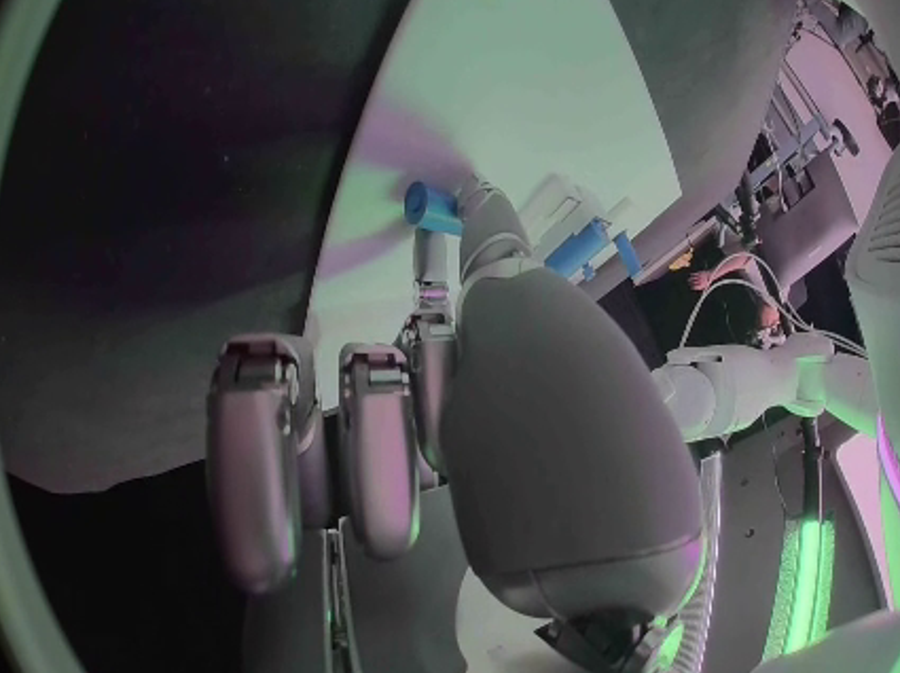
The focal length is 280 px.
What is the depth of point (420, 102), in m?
0.080
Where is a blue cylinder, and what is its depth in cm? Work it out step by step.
Pixel: (426, 208)
Edge pixels: (406, 202), (456, 212)
Size in the image = sqrt((456 - 406)^2 + (212 - 202)^2) = 51 px
Real size ≈ 2.1 cm
Distance from the camera = focal length * real size / size in the image = 280 * 2.1 / 51 = 11.5 cm
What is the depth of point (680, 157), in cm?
21.8
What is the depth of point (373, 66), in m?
0.066
